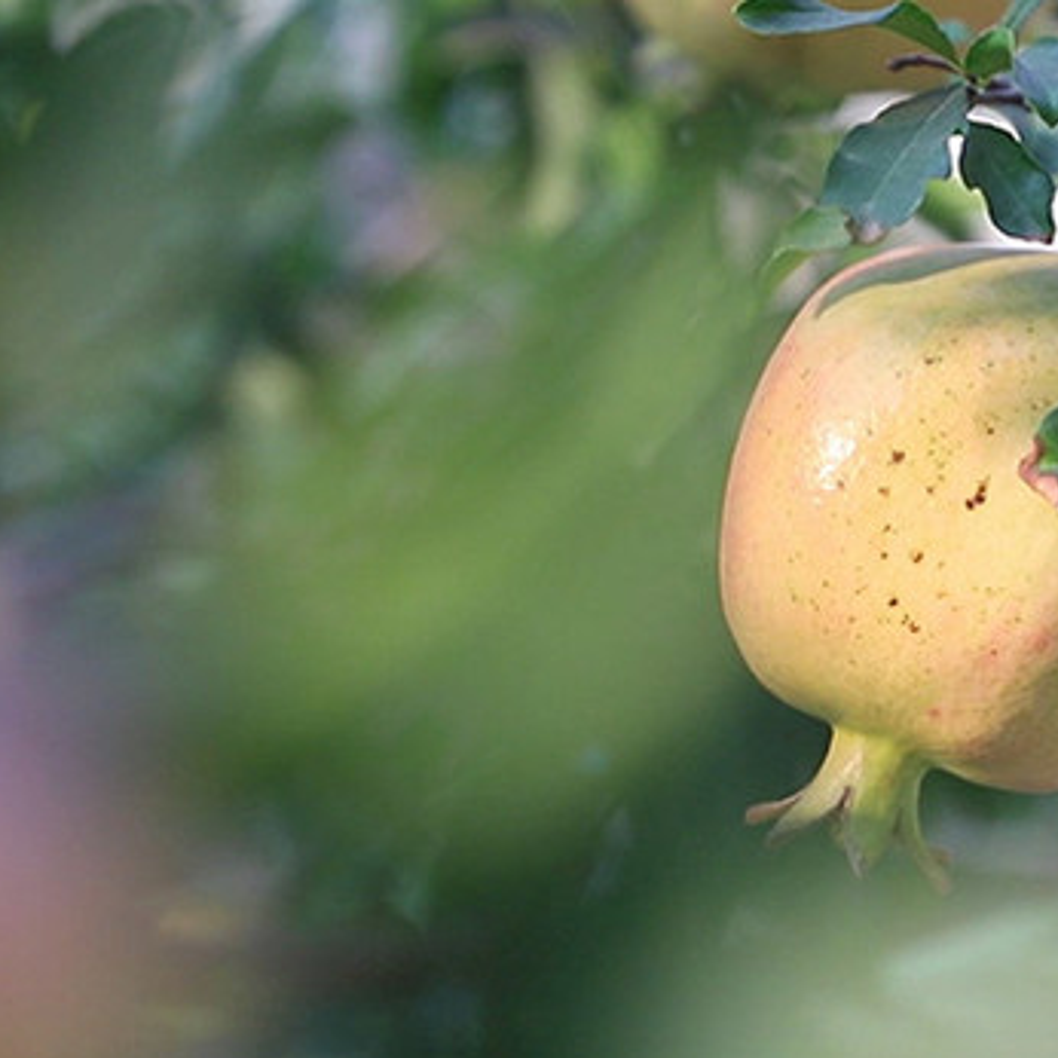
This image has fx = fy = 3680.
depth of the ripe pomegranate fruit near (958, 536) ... 598 millimeters
